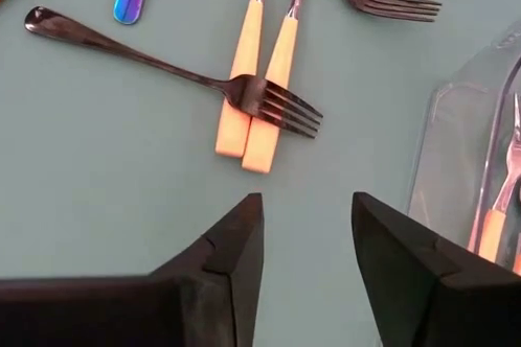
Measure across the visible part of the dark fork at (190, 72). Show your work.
Actual size ≈ 20.4 cm
Opposite edges: (30, 10), (320, 122)
Size in the image = √((320 − 30)² + (122 − 10)²) = 311 px
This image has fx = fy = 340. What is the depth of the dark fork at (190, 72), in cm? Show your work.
Distance from the camera = focal length × actual size / size in the image = 340 × 20.4 / 311 = 22.3 cm
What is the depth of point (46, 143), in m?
0.211
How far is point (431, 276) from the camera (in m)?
0.060
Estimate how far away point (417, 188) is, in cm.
23.6
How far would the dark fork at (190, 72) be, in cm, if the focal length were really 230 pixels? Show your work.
Distance from the camera = focal length × actual size / size in the image = 230 × 20.4 / 311 = 15.1 cm
